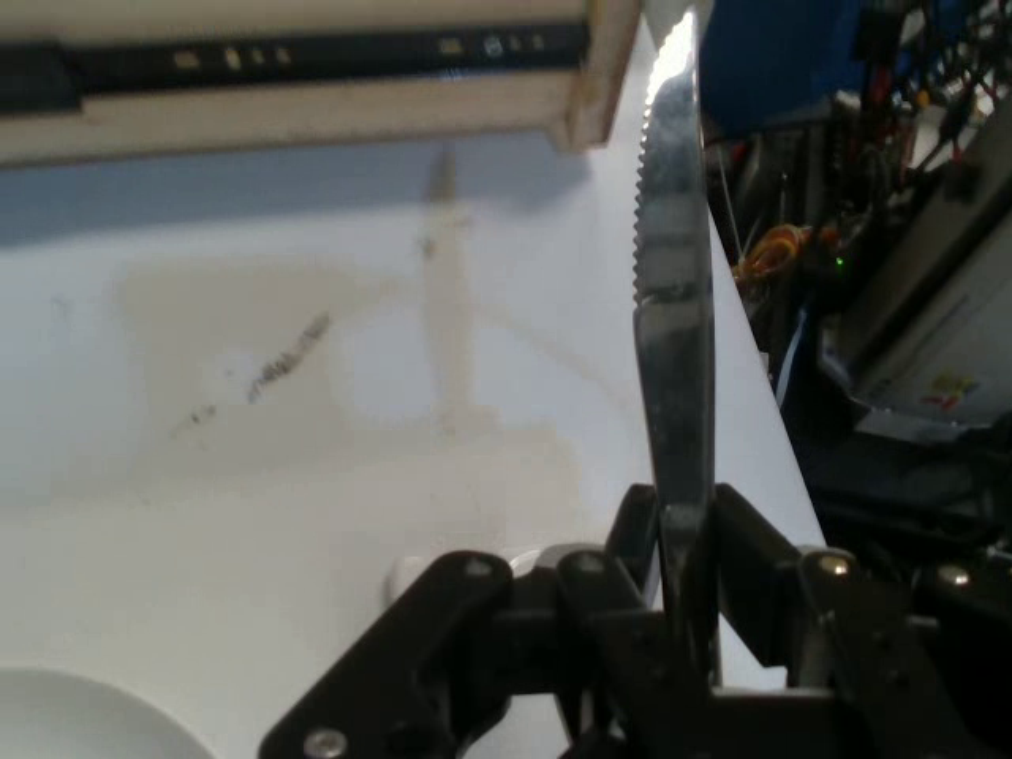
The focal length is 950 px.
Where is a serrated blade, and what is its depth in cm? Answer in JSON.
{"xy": [672, 220], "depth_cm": 18.3}
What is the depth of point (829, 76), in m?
1.070
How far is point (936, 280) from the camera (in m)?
0.614
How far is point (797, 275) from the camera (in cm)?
73.3
